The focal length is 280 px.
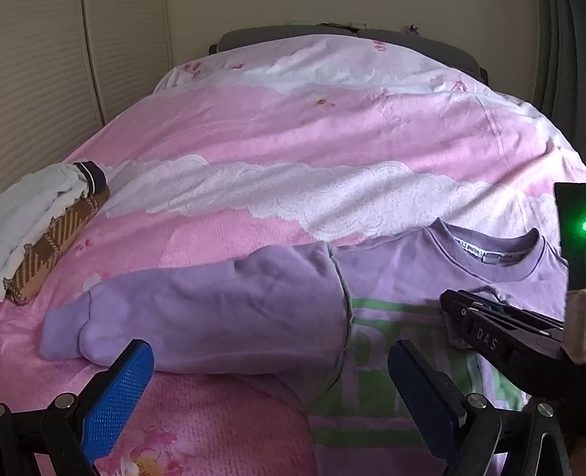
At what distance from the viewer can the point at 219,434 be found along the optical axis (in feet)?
0.49

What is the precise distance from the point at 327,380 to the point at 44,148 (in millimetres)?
1417

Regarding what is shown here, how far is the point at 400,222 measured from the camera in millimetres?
310

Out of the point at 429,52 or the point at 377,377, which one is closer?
the point at 377,377

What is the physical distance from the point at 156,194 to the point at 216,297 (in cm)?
22.0

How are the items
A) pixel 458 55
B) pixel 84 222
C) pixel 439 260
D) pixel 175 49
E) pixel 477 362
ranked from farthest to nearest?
pixel 175 49, pixel 458 55, pixel 84 222, pixel 439 260, pixel 477 362

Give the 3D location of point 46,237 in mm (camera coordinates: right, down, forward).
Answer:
(-335, -9, 278)

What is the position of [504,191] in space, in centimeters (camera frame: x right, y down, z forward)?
(31.1, -7.4, 32.7)

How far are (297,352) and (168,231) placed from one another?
0.657 ft

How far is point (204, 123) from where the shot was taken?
48.6 cm

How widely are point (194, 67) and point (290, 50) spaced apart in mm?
387

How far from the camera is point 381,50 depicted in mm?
628

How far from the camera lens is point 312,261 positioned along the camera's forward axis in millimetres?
260

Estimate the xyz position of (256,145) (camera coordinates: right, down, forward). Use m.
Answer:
(-0.057, -0.149, 0.433)

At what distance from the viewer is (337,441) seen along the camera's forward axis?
0.14 metres

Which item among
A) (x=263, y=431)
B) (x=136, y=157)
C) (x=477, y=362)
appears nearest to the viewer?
(x=263, y=431)

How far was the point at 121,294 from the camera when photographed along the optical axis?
22.9 cm

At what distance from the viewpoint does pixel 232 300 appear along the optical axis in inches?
9.20

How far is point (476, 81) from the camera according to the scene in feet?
1.96

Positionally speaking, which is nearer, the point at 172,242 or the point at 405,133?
the point at 172,242

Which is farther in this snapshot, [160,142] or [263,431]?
[160,142]

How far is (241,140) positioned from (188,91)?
12.39 inches

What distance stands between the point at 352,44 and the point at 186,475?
2.927ft
